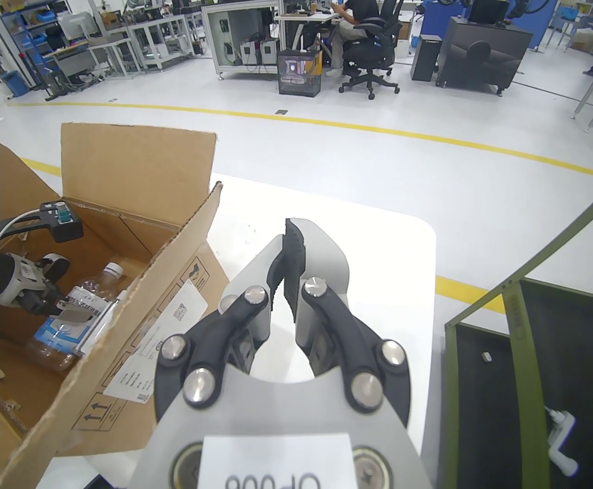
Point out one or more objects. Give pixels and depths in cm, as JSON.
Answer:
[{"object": "smooth white table", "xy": [381, 260], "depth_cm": 41.4}]

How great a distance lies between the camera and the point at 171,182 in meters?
0.289

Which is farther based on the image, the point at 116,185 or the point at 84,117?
the point at 84,117

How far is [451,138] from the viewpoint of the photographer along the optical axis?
183.7 cm

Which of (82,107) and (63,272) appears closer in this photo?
(63,272)

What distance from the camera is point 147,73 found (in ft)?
12.377

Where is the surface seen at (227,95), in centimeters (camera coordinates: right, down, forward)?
(-73.3, -178.0, 271.7)

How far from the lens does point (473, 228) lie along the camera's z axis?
1222 millimetres

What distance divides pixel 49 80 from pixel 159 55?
1915mm

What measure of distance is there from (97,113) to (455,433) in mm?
4280

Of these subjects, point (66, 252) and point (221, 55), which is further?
point (221, 55)

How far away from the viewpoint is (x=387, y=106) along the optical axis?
7.477 ft

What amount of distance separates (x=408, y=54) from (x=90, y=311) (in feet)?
16.386

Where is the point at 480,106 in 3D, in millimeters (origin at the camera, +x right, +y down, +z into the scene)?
(2131, -1437, 2214)

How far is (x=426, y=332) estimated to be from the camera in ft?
1.080

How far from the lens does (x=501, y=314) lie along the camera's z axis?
885mm

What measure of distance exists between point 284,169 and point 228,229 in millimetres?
1286

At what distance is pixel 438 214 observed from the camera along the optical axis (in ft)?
4.285
